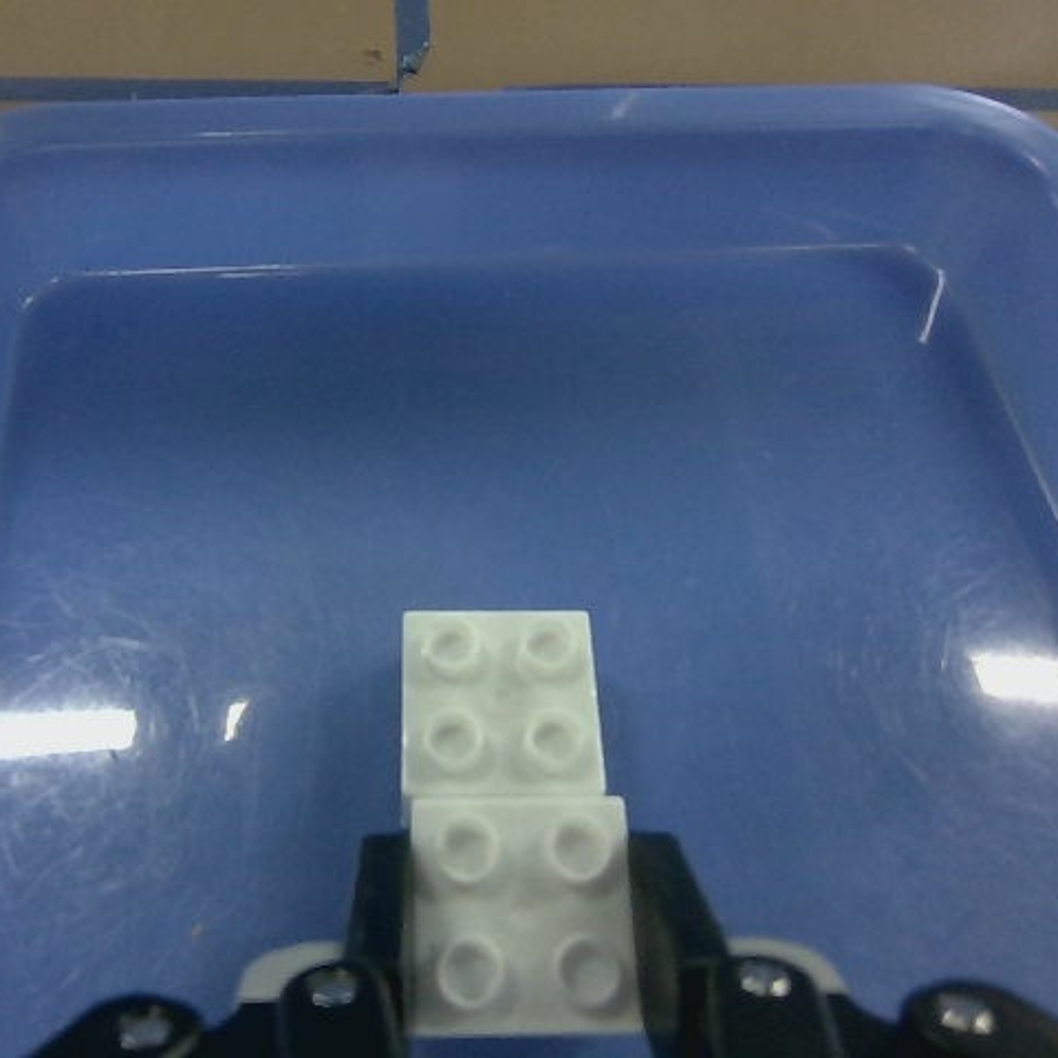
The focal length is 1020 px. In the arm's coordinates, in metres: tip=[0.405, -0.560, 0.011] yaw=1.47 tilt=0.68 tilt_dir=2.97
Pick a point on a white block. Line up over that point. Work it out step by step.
White block: pixel (499, 684)
Where the gripper would land: (520, 905)
Offset right in the picture ≈ -0.004 m
Offset up in the picture ≈ 0.031 m
Picture right, in the arm's axes = (cos(yaw), sin(yaw)) = (cos(1.47), sin(1.47)) = (0.101, 0.995)
Picture up, in the arm's axes = (-sin(yaw), cos(yaw)) = (-0.995, 0.101)
Move = offset right · picture right + offset up · picture up = -0.004 · (0.101, 0.995) + 0.031 · (-0.995, 0.101) = (-0.031, -0.001) m
Target = tip + move = (0.405, -0.560) + (-0.031, -0.001) = (0.374, -0.561) m
Distance to move = √((-0.031)² + (-0.001)²) = 0.031 m
Lined up before the move (within 0.02 m)? 0.031 ≥ 0.02, so no
